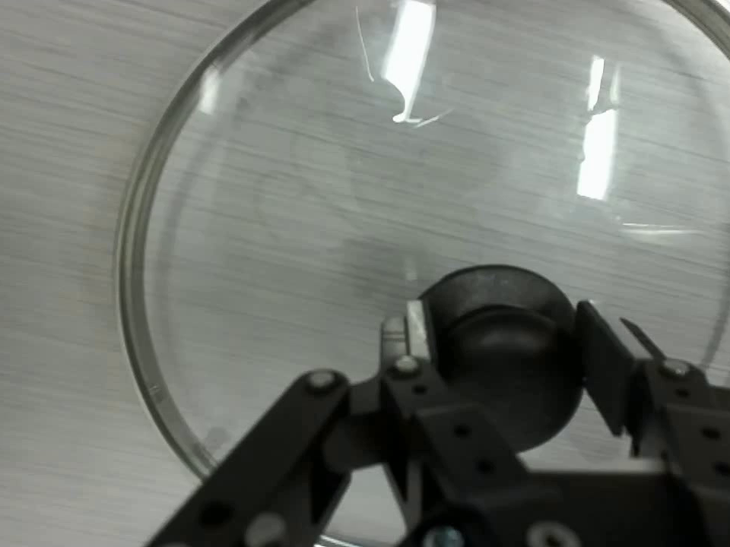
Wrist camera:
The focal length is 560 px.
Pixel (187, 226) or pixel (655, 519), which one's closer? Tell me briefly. Pixel (655, 519).
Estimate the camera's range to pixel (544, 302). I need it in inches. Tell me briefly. The depth is 6.3 inches.
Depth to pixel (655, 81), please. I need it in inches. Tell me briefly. About 7.8 inches.
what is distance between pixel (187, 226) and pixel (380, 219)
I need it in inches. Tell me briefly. They're about 2.9 inches apart.
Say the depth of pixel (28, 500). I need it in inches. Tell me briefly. It's roughly 10.5 inches from the lens.
